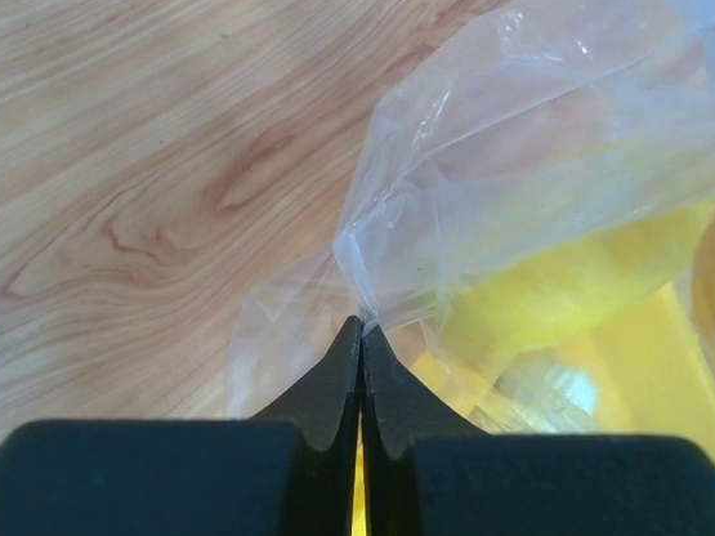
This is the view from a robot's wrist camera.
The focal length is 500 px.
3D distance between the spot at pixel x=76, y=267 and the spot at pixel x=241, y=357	7.6 centimeters
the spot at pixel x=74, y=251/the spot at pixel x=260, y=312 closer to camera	the spot at pixel x=74, y=251
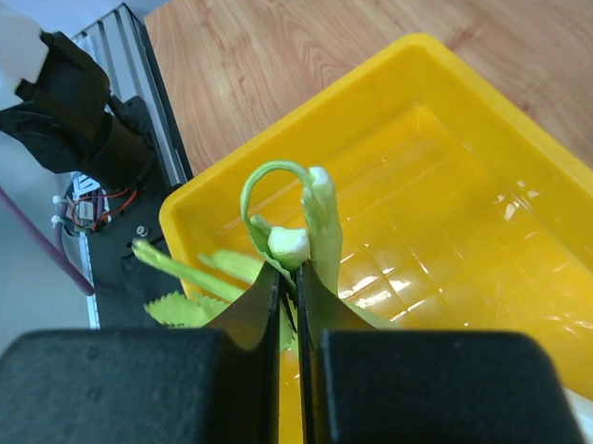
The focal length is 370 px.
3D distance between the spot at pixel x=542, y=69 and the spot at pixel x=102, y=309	43.3 centimeters
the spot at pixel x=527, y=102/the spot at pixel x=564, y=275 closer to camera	the spot at pixel x=564, y=275
